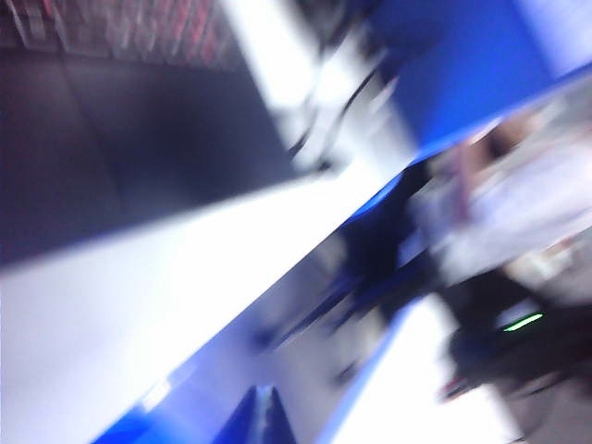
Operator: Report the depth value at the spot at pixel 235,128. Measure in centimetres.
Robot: 25.9 cm
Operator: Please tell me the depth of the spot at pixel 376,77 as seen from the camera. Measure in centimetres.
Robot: 58.8 cm
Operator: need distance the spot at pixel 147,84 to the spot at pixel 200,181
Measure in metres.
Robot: 0.054 m
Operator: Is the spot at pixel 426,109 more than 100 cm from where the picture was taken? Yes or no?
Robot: No
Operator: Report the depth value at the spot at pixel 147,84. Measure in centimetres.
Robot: 21.2 cm
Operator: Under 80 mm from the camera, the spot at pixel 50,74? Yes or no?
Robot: No
